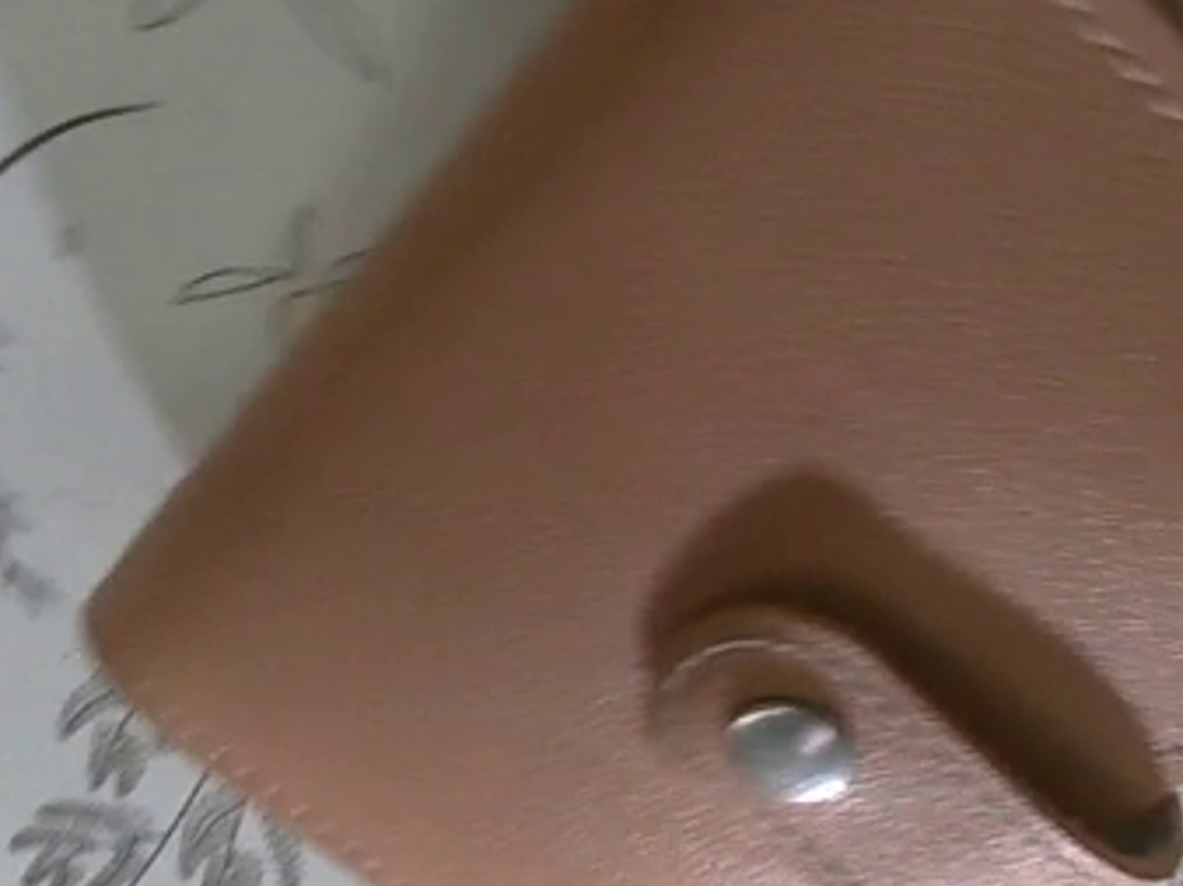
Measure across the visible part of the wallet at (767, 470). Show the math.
True span ≈ 7.5 cm
Edges: (467, 142), (1145, 884)
Span in the image = √((1145 − 467)² + (884 − 142)²) = 1005 px
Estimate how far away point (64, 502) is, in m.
0.144
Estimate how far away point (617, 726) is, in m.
0.111
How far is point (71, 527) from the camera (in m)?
0.146
